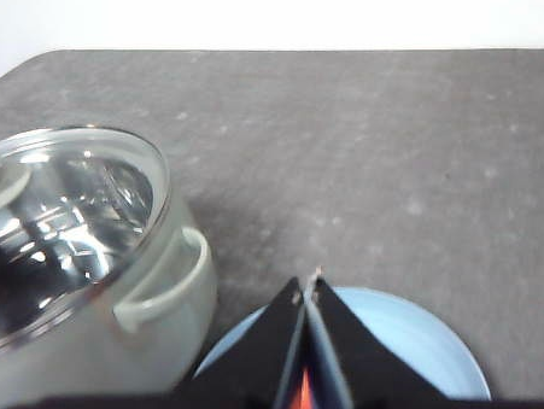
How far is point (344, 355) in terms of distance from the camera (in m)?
0.091

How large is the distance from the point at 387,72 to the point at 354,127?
13.5cm

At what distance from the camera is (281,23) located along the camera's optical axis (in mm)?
826

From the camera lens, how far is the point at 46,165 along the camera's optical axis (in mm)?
459

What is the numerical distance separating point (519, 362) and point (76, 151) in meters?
0.374

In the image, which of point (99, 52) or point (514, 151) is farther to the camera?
point (99, 52)

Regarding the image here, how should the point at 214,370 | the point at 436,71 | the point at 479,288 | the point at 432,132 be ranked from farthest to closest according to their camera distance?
the point at 436,71 > the point at 432,132 > the point at 479,288 > the point at 214,370

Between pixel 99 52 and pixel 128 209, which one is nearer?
pixel 128 209

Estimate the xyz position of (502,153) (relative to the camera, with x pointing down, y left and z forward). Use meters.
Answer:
(-0.052, -0.235, 0.541)

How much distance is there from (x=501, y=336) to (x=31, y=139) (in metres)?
0.397

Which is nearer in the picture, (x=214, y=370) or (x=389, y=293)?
(x=214, y=370)

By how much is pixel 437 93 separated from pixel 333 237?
271 millimetres

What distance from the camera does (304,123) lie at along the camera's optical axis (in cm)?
66.1

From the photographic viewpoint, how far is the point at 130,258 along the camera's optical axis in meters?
0.332

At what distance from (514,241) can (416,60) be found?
36.3 cm

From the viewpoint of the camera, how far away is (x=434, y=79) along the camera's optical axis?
683 mm

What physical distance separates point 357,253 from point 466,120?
0.233 m

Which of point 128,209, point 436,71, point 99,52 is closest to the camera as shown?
point 128,209

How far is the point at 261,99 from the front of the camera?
2.407 ft

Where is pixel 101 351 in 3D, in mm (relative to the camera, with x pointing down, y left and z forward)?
(86, 99, 329)

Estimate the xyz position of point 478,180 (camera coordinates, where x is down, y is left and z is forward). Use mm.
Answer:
(-23, -201, 518)

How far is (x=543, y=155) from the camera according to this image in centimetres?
52.6

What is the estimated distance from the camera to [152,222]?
1.149ft
